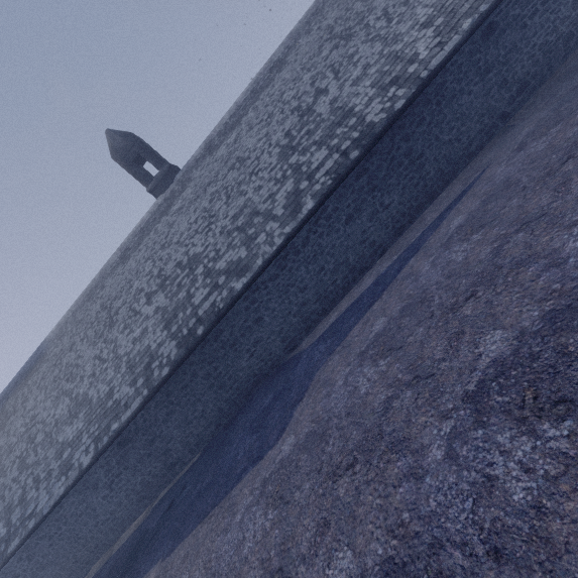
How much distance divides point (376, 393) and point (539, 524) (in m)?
3.12

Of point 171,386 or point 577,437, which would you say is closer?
point 577,437

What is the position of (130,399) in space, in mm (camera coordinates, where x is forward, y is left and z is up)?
(12412, 5925, -4163)

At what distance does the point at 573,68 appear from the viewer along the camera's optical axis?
8774 millimetres

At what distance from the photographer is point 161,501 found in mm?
11928

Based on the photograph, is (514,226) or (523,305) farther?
(514,226)

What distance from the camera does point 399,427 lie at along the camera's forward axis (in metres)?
4.52

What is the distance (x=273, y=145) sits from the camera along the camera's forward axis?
43.2ft

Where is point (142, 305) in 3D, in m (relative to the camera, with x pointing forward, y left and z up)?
(14.32, 6.32, -0.69)

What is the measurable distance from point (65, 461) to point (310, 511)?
1312 cm

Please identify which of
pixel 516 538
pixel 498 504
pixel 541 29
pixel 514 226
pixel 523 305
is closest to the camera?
pixel 516 538

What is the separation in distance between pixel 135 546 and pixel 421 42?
62.2 ft

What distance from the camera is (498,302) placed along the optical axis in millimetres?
4633

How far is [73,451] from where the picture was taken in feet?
43.7

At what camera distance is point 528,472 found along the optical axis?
9.15ft

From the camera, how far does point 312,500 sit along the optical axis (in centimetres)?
498

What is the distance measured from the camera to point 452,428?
378cm

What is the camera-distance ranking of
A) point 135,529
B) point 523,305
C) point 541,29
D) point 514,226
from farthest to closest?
1. point 135,529
2. point 541,29
3. point 514,226
4. point 523,305

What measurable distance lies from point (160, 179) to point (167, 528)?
48.6 ft

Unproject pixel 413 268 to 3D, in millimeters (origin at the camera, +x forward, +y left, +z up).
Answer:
(8094, -3177, 522)

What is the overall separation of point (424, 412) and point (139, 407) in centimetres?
1087

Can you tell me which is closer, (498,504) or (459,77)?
(498,504)

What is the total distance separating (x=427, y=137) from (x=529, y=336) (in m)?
8.66
